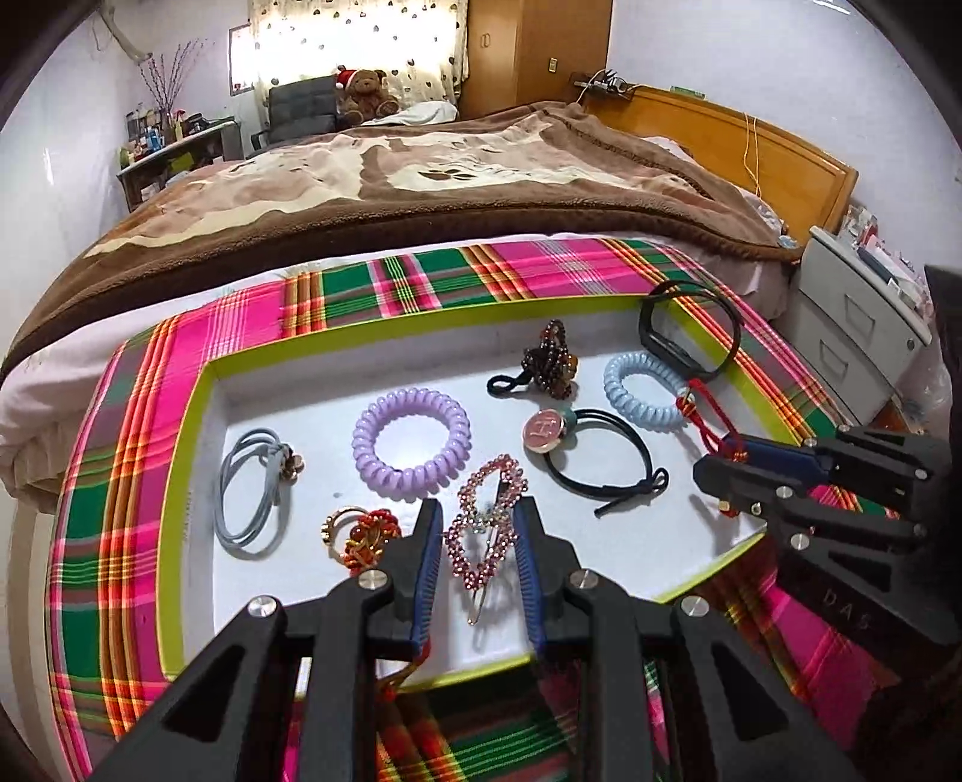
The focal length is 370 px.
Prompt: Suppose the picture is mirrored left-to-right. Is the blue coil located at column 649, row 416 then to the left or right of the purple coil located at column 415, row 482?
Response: Left

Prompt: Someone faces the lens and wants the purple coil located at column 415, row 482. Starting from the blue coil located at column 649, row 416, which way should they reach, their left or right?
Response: Right

